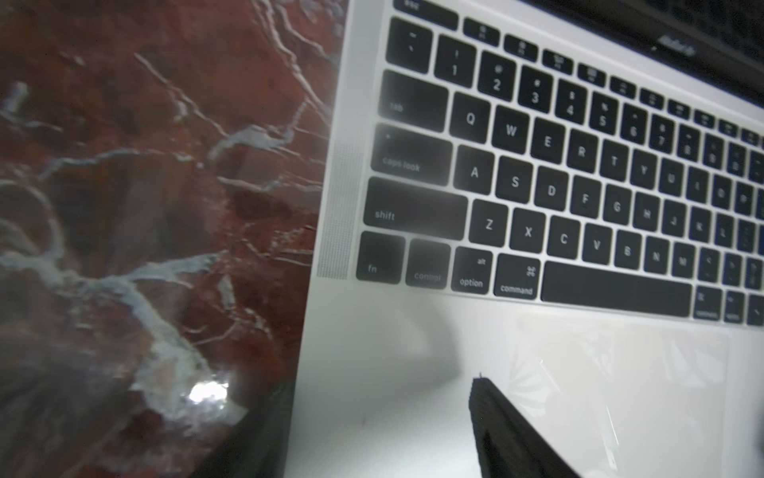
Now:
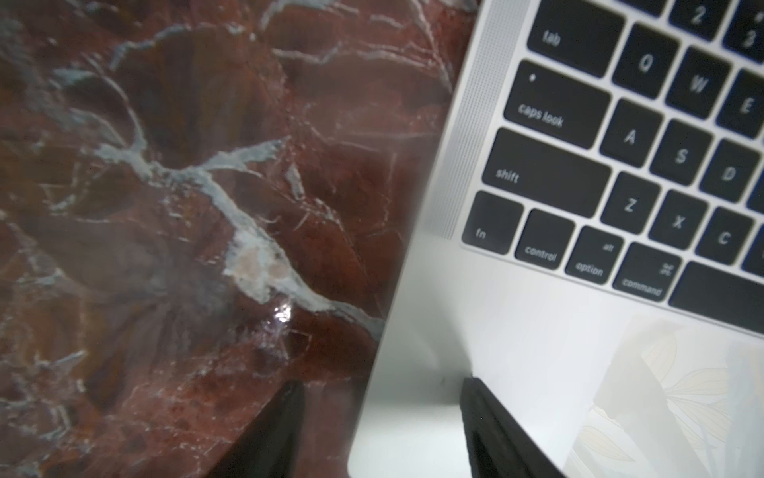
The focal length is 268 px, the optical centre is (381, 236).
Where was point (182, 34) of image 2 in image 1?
[127, 156]
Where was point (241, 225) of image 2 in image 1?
[161, 336]
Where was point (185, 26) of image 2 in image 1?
[132, 151]
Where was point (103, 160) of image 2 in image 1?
[3, 267]
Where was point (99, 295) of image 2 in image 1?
out of view
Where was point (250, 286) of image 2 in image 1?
[161, 401]
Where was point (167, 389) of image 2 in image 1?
out of view
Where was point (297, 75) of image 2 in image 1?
[238, 199]
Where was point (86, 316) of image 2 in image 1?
out of view
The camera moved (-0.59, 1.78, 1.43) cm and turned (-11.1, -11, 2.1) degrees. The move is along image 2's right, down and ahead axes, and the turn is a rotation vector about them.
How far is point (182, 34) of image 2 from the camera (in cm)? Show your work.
Match in image 1: (127, 156)
Lens distortion: small, but non-square pixels can throw off triangulation
Depth by eye ≈ 8.0 cm
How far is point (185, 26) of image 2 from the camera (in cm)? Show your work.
Match in image 1: (132, 151)
Lens distortion: small, but non-square pixels can throw off triangulation
Depth by eye ≈ 7.9 cm
